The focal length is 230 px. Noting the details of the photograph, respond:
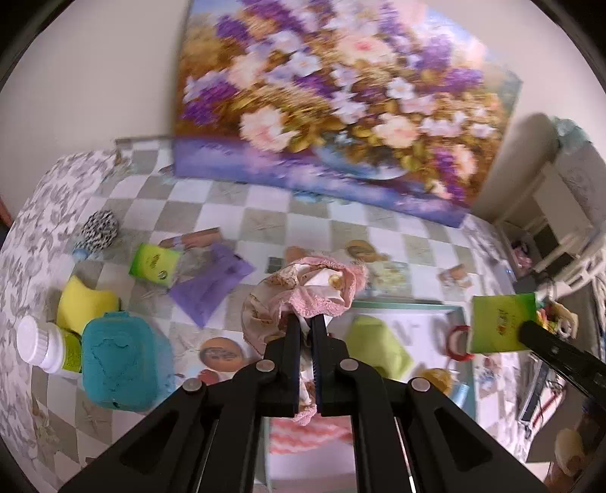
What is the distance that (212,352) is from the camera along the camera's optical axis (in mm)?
236

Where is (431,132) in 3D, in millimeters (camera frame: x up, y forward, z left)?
(216, 306, -219)

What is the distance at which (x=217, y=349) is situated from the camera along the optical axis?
0.239 m

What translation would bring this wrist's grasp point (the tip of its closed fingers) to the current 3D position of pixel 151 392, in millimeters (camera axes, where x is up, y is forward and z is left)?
(-69, 2, 118)

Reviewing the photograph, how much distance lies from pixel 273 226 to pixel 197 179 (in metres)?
0.168

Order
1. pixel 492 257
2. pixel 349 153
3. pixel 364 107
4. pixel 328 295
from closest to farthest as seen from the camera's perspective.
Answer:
pixel 328 295 < pixel 364 107 < pixel 349 153 < pixel 492 257

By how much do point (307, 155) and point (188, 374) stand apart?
0.347 meters

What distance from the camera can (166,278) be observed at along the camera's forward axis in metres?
0.242

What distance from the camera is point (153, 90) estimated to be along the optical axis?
0.974 ft

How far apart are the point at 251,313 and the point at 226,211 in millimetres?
247

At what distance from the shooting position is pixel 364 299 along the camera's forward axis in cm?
30.9

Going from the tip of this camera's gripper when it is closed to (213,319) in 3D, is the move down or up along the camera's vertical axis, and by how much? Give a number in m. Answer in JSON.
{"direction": "down", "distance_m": 0.035}

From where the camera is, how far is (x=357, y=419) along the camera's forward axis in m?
0.056

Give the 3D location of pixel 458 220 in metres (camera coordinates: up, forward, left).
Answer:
(0.089, 0.428, -0.348)

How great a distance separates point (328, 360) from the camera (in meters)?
0.083

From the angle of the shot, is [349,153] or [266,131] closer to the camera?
[266,131]

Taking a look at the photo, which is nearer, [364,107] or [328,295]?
[328,295]

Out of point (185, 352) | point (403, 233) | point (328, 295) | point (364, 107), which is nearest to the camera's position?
point (328, 295)

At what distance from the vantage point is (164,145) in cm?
34.8

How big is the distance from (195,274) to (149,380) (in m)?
0.161

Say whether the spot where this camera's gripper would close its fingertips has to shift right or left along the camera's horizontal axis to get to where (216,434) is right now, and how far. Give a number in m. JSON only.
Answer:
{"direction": "left", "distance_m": 0.023}

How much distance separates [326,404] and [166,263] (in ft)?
0.846

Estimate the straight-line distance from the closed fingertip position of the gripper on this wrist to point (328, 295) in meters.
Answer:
0.022

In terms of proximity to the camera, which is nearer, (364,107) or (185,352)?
(185,352)

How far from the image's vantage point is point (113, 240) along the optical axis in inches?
10.56

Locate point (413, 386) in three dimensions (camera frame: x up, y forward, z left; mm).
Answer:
(-43, 65, -38)

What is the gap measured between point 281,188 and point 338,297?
0.959ft
